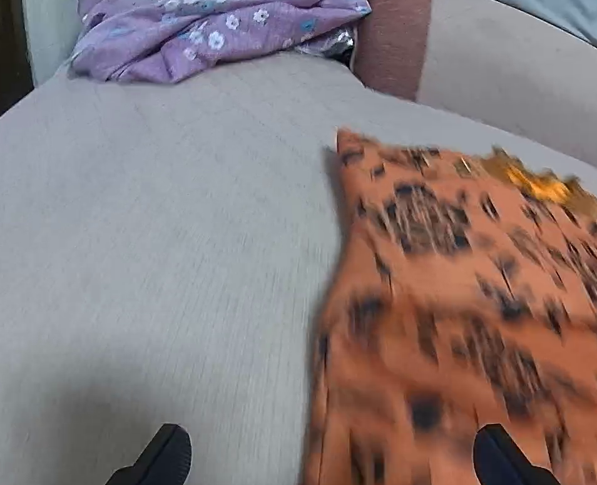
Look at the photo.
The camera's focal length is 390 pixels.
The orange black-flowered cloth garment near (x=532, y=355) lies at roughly 20.0 cm from the camera.
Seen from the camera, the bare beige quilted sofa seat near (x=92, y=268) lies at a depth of 22.7 cm.
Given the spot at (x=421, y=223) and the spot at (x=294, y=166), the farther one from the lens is the spot at (x=294, y=166).
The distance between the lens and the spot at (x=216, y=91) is 45.7 cm.
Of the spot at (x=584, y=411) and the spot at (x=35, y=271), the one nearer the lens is the spot at (x=584, y=411).
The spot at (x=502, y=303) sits 23.0 cm from the camera.
